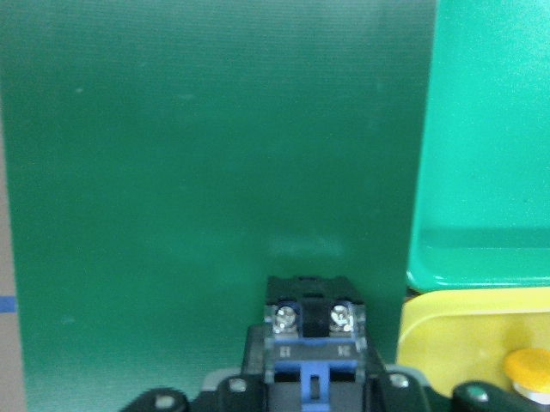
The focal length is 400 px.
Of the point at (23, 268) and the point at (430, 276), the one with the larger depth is the point at (430, 276).
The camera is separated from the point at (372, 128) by 6 inches.
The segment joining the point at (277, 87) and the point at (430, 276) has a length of 5 inches.
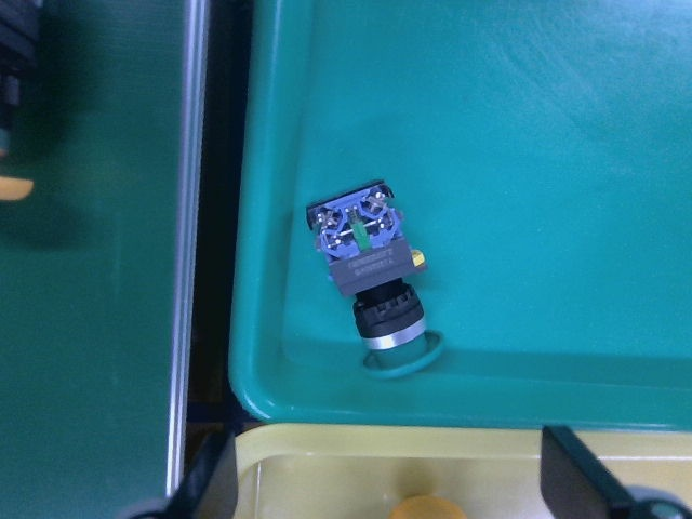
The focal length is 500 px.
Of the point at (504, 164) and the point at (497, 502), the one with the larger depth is the point at (497, 502).
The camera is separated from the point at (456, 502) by 10 inches.
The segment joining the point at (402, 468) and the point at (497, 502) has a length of 2 inches.
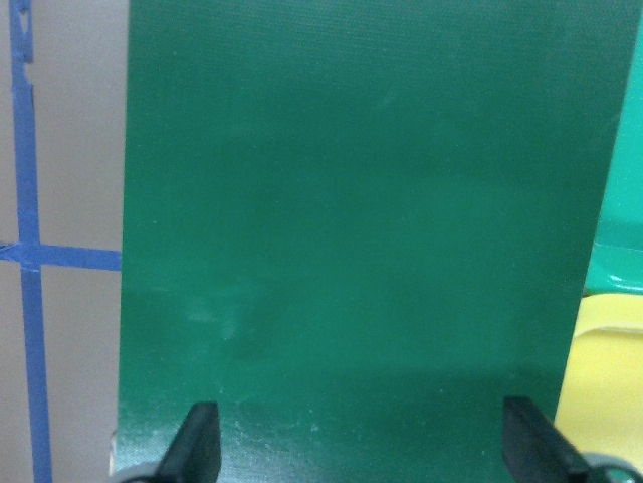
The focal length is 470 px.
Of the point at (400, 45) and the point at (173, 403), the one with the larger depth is the point at (173, 403).
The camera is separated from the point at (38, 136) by 8 inches.
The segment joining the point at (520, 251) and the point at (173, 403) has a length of 5 inches.
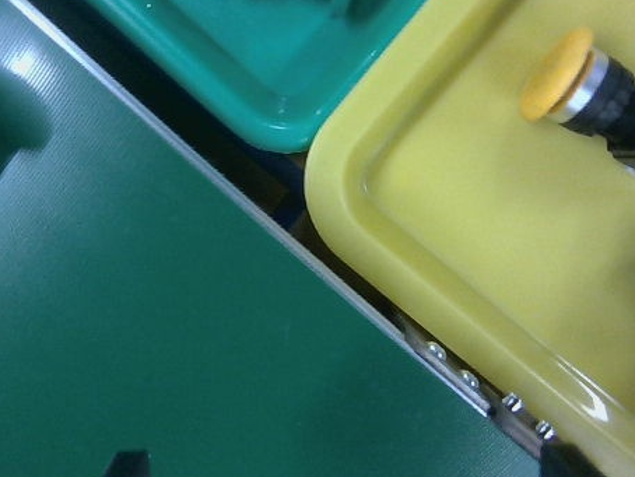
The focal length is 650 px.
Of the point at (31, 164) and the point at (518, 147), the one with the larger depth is the point at (518, 147).
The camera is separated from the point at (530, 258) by 11 inches.
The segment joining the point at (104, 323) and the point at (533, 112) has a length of 7 inches.
